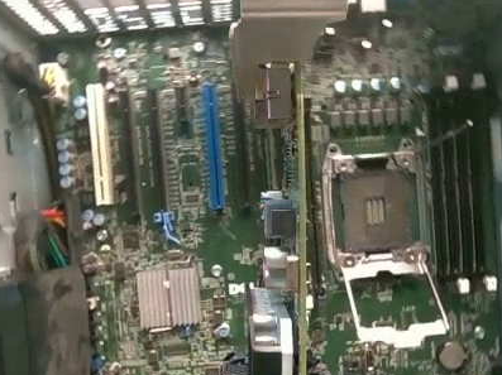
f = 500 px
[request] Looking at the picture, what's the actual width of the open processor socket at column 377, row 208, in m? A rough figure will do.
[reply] 0.08m
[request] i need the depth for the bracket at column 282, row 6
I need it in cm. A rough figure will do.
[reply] 12cm
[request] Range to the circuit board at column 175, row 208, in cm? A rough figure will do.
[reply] 37cm
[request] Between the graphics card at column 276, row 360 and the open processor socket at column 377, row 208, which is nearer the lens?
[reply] the graphics card
